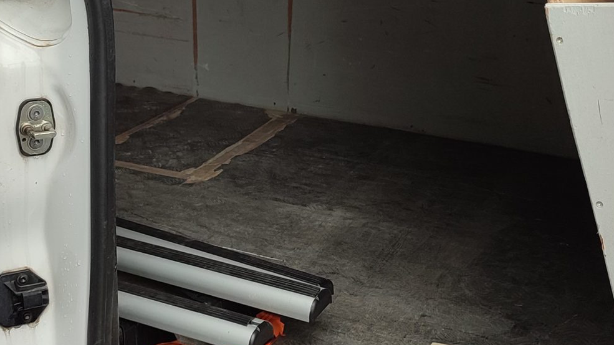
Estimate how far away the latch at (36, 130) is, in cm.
123.1
